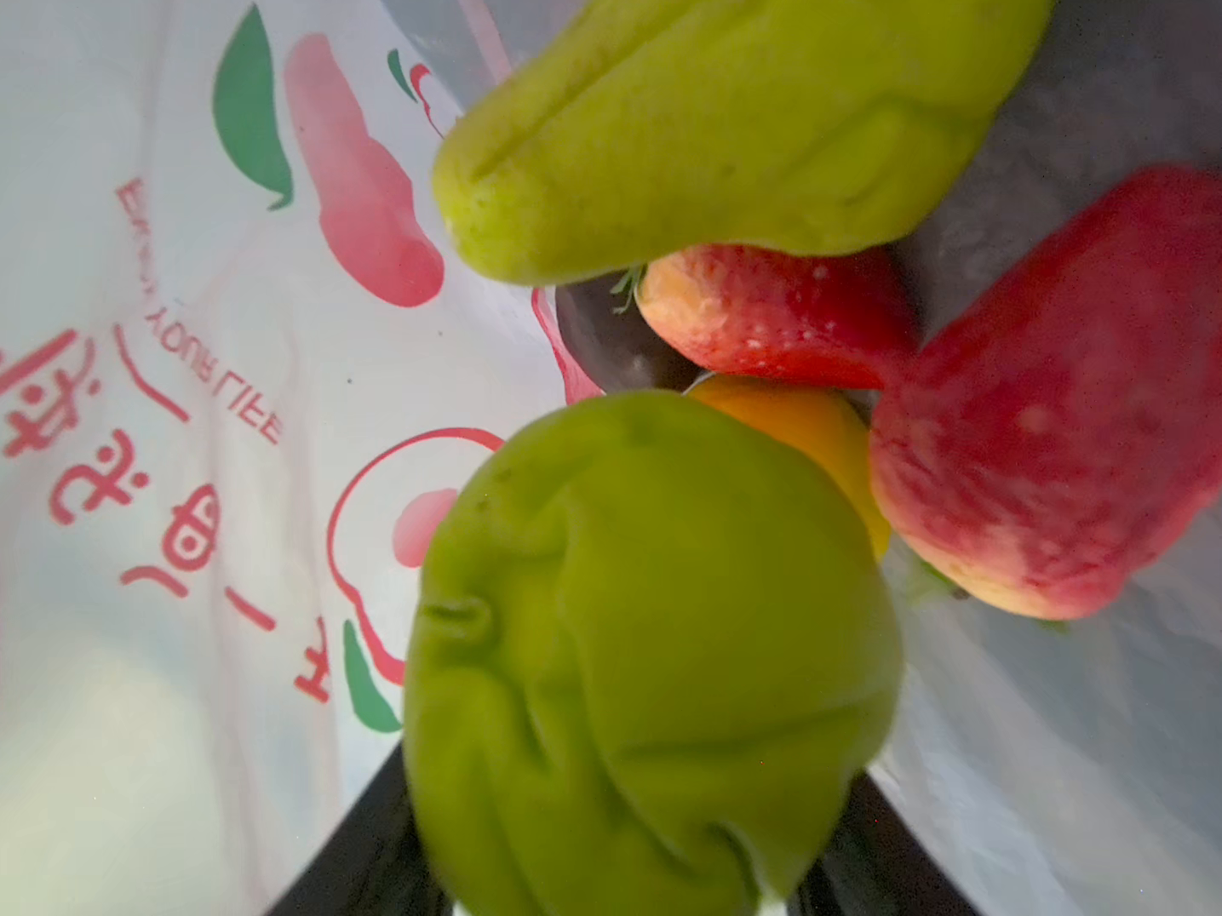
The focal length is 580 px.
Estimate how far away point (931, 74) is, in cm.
7.3
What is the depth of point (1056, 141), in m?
0.092
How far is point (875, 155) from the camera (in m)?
0.079
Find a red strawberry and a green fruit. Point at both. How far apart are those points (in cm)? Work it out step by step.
Red strawberry: pixel (771, 314), depth ~ 13.1 cm
Green fruit: pixel (783, 70), depth ~ 7.3 cm
Gap in the image plane ~ 2.7 cm
Depth gap = 13.1 - 7.3 = 5.8 cm
Straight-line distance = sqrt(gap in the image plane**2 + depth gap**2) = sqrt(2.7**2 + 5.8**2) = 6.4 cm
